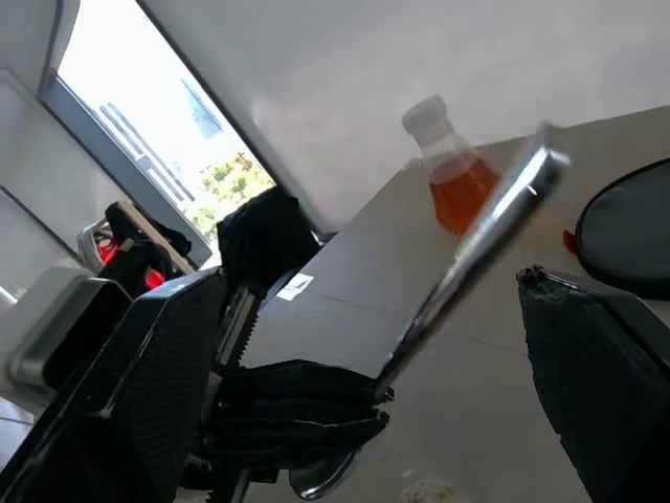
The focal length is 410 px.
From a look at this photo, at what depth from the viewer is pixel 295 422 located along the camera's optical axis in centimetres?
14.5

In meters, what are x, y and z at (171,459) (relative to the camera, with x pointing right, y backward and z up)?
(-0.027, -0.069, -0.035)

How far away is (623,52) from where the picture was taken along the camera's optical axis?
0.670m

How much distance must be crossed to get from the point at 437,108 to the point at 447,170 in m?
0.078

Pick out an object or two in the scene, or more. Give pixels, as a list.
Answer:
- spoon [473,250]

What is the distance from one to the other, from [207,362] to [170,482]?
25mm

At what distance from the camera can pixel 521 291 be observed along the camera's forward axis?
100 mm

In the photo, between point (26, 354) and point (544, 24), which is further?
point (544, 24)

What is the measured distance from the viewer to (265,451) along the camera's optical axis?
0.488 feet

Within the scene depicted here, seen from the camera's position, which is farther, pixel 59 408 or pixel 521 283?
pixel 521 283

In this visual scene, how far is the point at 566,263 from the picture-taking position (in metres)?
0.405

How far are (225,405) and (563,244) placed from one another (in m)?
0.394

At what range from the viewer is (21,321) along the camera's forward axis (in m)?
0.150

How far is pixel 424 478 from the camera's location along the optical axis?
0.320 m

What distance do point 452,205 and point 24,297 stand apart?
475mm

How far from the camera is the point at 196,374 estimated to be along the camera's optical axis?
8.1 centimetres

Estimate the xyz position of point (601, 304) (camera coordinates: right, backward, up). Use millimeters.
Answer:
(48, -72, -10)

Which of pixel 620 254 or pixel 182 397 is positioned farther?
pixel 620 254
